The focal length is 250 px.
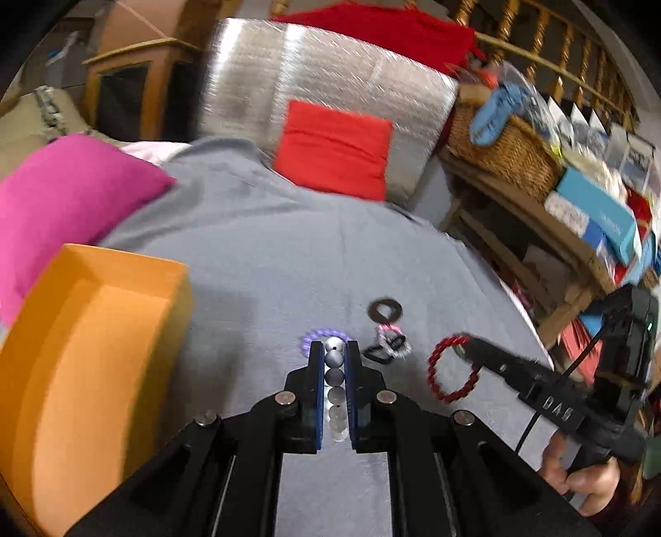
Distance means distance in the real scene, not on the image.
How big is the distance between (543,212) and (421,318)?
1.555 ft

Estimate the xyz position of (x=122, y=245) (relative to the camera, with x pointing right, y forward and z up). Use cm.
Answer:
(-31.3, 28.7, 5.7)

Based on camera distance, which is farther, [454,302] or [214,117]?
[214,117]

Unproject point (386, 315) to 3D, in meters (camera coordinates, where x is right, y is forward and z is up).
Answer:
(0.080, 0.349, -0.044)

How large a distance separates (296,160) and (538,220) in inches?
29.60

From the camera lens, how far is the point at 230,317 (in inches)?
11.11

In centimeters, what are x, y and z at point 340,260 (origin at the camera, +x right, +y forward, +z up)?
(1.8, 43.1, 3.9)

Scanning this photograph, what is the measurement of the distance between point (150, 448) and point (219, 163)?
1.930 feet

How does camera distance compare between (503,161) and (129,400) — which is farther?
(503,161)

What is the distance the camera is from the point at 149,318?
233mm

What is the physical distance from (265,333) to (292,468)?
0.151m

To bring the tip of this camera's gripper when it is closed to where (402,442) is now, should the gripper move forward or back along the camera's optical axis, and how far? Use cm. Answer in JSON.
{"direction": "back", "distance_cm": 7.2}

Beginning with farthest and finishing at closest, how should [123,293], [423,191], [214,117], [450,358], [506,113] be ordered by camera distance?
[423,191]
[214,117]
[506,113]
[450,358]
[123,293]

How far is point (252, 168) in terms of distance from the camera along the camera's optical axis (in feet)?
1.899

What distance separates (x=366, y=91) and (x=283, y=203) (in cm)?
66.0

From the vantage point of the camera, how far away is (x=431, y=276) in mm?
484

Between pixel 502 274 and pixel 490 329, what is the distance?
68.9 centimetres

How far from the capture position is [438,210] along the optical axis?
3.770 ft

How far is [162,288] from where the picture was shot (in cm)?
24.5

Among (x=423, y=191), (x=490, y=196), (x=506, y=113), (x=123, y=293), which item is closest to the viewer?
(x=123, y=293)

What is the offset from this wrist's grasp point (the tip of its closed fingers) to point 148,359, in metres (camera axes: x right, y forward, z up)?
(-0.137, 0.021, -0.023)

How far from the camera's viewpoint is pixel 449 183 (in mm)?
1047

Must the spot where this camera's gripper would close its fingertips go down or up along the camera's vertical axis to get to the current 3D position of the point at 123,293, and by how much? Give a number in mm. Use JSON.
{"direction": "up", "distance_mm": 23}

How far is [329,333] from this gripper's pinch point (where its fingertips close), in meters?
0.175

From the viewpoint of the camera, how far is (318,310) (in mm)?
328

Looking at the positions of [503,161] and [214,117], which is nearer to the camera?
[503,161]

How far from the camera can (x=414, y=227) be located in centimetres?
69.0
